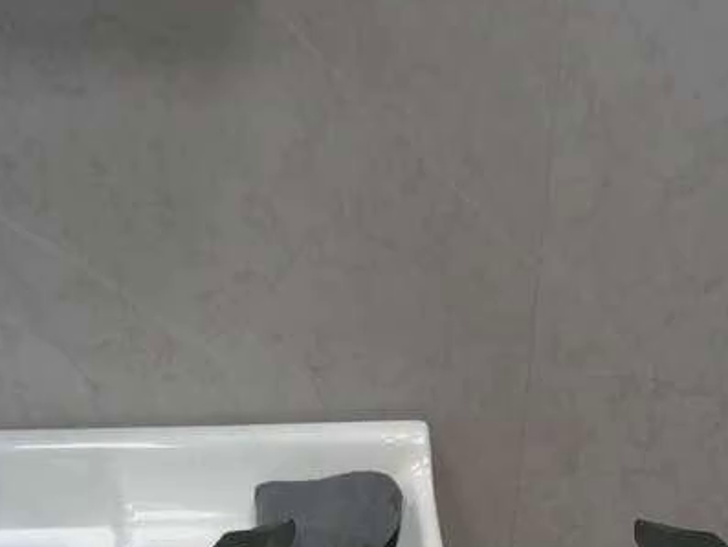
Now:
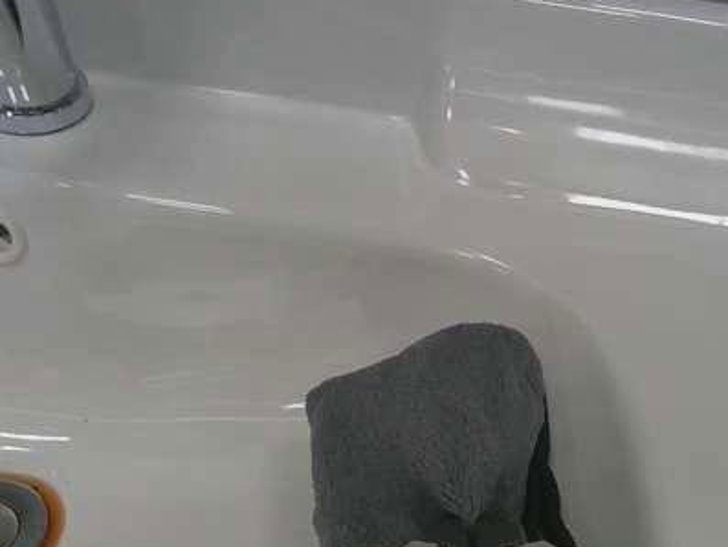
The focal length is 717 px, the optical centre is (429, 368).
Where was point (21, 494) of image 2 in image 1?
out of view
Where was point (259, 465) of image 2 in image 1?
out of view
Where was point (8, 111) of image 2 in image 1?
out of view
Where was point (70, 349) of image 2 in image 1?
out of view
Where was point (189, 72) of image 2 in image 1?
out of view
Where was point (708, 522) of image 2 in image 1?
out of view
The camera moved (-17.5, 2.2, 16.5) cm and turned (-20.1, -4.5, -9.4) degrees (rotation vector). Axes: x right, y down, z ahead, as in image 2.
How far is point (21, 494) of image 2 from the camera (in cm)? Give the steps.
Match in image 1: out of view, so can't triangulate
Estimated depth ≈ 33.0 cm
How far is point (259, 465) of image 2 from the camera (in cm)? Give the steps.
Match in image 1: out of view, so can't triangulate
Estimated depth ≈ 34.2 cm
